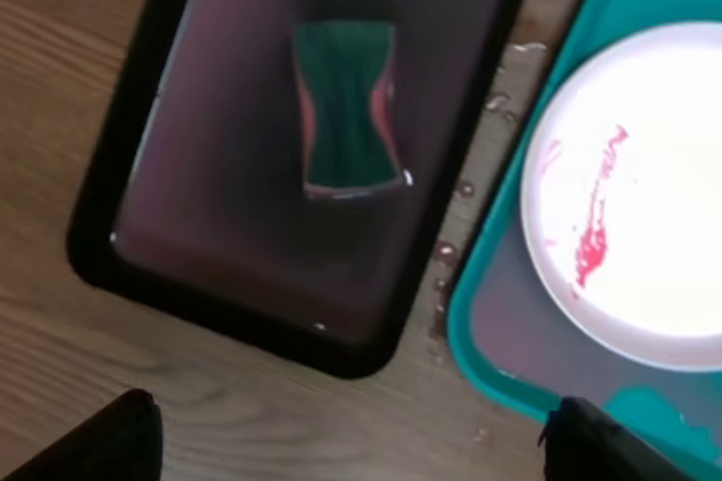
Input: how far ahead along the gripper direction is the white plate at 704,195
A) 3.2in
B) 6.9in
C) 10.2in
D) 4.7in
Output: C
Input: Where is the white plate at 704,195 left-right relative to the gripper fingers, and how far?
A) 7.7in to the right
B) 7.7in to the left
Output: A
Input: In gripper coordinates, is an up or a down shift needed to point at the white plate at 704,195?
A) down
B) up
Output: A
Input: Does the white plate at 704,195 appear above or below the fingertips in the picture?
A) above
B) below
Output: A
